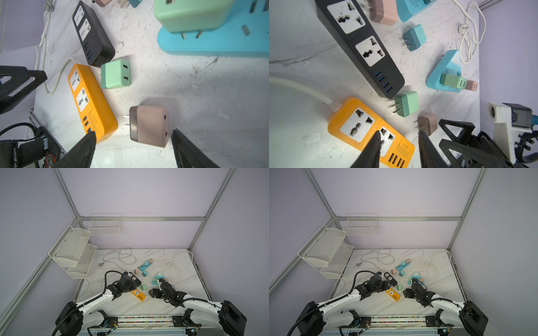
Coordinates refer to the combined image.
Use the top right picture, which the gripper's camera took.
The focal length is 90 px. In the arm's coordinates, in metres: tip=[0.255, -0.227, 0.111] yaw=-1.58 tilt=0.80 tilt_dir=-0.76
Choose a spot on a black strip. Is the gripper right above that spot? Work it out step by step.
Black strip: at (362, 43)
Where the gripper would land: (375, 121)
Gap right in the picture: about -0.025 m
Gap up in the picture: about 0.108 m
Picture right, in the arm's axes = (cos(yaw), sin(yaw)) = (cos(-1.58), sin(-1.58)) = (-0.009, -1.000)
Picture up, in the arm's axes = (-sin(yaw), cos(yaw)) = (1.000, -0.009)
Move = gap right * picture right + gap up * picture up = -0.025 * (-0.009, -1.000) + 0.108 * (1.000, -0.009) = (0.108, 0.024) m
New position = tip + move = (0.255, -0.227) + (0.108, 0.024) = (0.363, -0.203) m
Distance to move = sqrt(0.108^2 + 0.024^2) = 0.111 m
Lined up (within 0.02 m)? 0.111 >= 0.02, so no
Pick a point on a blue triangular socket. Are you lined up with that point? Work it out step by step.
Blue triangular socket: at (446, 69)
Where the gripper would land: (375, 121)
Gap right in the picture: about 0.188 m
Gap up in the picture: about 0.097 m
Picture right, in the arm's axes = (cos(yaw), sin(yaw)) = (cos(-1.58), sin(-1.58)) = (-0.009, -1.000)
Picture up, in the arm's axes = (-sin(yaw), cos(yaw)) = (1.000, -0.009)
Move = gap right * picture right + gap up * picture up = 0.188 * (-0.009, -1.000) + 0.097 * (1.000, -0.009) = (0.095, -0.189) m
New position = tip + move = (0.255, -0.227) + (0.095, -0.189) = (0.350, -0.416) m
Distance to move = sqrt(0.095^2 + (-0.189)^2) = 0.212 m
Lined up (within 0.02 m)? 0.212 >= 0.02, so no
